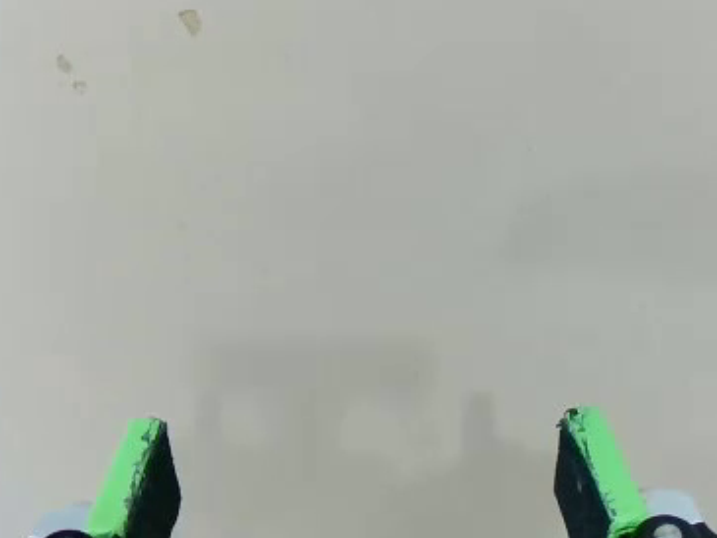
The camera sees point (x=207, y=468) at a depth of 0.263 m.
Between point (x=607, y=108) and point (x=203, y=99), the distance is 0.159 m.
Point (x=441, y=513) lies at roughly 0.251 m from the camera.
